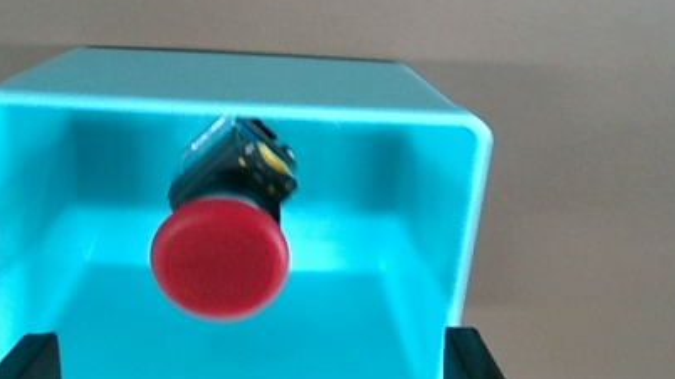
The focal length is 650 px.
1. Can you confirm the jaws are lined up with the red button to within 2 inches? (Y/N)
Y.
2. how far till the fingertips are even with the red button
Around 0.5 inches.
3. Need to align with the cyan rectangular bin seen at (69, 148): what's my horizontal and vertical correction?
Left by 3.0 inches, then up by 1.5 inches.
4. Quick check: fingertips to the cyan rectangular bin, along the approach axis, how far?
Around 3.4 inches.
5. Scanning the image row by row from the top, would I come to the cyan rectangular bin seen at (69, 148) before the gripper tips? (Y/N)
Y.
